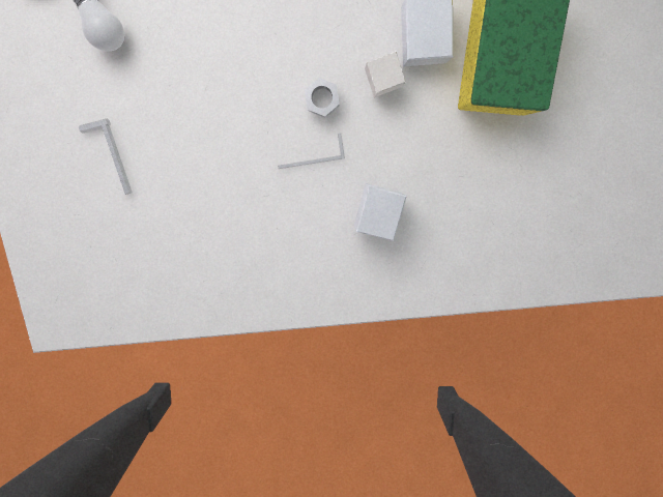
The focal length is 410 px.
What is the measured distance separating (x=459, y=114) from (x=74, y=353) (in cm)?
155.0

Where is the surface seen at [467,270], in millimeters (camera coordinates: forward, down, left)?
(368, 20, -122)

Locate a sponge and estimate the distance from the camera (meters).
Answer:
(512, 55), 0.292 meters

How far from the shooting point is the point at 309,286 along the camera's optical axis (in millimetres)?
372

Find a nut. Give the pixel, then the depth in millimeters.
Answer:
[314,88], 323 millimeters

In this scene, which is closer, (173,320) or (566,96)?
(566,96)

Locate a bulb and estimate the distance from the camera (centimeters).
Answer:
[99, 25], 30.2 centimeters

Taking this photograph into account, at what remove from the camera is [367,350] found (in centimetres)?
140.9

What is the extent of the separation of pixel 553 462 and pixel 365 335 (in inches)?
33.47

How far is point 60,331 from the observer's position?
38.5cm

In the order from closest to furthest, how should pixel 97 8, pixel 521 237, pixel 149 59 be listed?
pixel 97 8 < pixel 149 59 < pixel 521 237

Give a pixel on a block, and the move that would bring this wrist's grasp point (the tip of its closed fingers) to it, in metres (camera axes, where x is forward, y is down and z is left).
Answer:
[384, 74], offset (0.152, -0.189, -0.051)

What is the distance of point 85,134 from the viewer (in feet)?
1.136

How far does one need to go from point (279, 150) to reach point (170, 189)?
101mm

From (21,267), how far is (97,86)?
178mm

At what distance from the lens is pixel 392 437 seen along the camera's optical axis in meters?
1.480

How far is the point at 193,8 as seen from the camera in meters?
0.325

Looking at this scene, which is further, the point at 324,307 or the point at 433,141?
the point at 324,307

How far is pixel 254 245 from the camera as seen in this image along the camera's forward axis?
1.198 ft

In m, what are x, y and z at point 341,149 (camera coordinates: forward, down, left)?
(0.344, -0.083, -0.008)

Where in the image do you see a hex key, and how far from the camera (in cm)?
(319,159), 34.6 cm

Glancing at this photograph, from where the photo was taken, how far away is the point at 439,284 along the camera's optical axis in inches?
14.59
